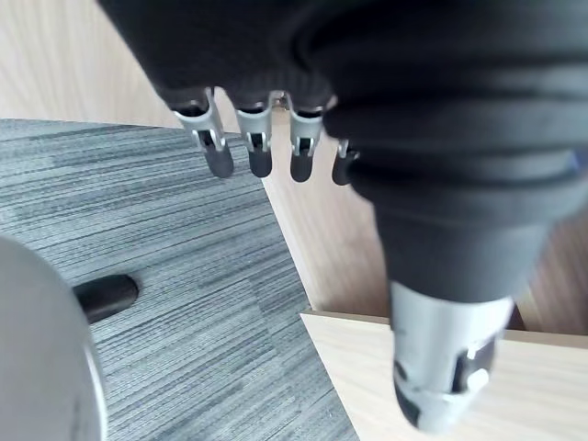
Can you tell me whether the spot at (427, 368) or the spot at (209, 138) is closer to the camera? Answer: the spot at (427, 368)
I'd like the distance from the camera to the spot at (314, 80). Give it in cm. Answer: 6.7 cm
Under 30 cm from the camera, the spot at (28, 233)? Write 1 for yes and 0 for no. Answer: 0
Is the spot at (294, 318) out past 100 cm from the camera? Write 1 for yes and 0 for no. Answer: 0
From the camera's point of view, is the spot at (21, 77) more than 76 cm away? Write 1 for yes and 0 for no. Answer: 0
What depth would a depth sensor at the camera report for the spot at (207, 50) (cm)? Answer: 6.2 cm
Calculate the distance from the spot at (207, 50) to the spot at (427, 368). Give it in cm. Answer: 9.1 cm
